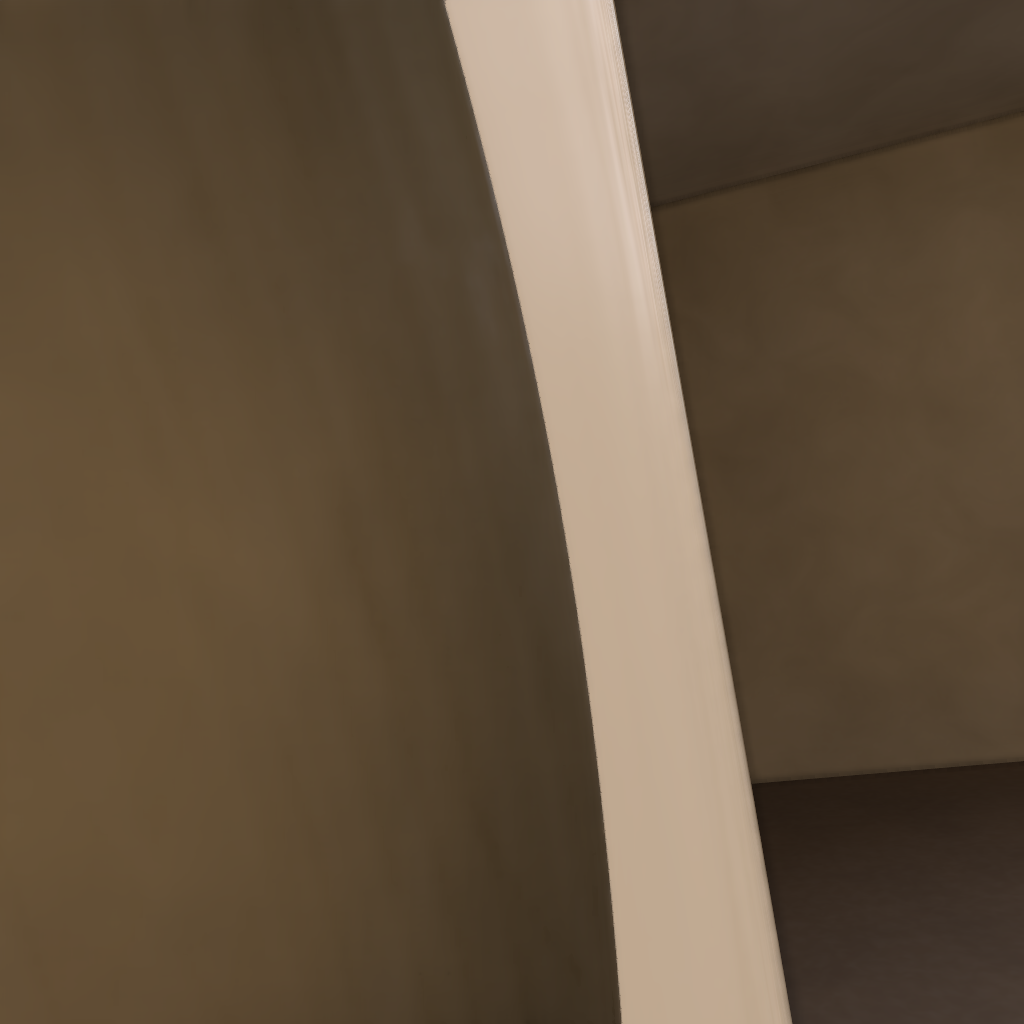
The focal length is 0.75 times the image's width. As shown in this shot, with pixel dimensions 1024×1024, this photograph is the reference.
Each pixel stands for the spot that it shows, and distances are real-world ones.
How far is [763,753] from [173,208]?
13.560ft

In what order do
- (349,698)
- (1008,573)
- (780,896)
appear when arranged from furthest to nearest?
(1008,573)
(780,896)
(349,698)

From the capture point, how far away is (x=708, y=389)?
13.186ft

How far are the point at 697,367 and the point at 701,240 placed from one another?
2.173 feet

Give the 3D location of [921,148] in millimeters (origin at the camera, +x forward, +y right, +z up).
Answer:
(3817, 1995, 1771)

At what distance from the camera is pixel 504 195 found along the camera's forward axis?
0.020 metres

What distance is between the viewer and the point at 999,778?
3.428m

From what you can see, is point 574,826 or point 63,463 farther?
point 574,826

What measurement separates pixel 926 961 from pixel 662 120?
3.150 meters

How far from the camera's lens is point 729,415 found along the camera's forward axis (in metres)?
3.988

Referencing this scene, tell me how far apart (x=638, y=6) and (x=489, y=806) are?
2943mm

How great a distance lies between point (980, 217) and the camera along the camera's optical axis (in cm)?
374.1

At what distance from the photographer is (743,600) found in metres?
3.935

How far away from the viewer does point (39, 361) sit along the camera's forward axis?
0.133 metres

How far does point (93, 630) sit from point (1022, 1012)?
7.988 ft

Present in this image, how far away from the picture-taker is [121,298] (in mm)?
155

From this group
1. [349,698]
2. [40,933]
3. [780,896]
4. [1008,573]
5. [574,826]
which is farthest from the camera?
[1008,573]

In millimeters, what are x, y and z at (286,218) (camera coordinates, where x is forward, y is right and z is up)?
(231, -66, 86)

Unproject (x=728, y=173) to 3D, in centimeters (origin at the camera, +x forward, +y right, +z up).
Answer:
(388.5, 107.4, 167.8)

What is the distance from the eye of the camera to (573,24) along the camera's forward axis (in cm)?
6.2

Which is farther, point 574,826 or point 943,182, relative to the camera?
point 943,182

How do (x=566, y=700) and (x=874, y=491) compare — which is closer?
(x=566, y=700)

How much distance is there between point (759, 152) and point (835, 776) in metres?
3.016
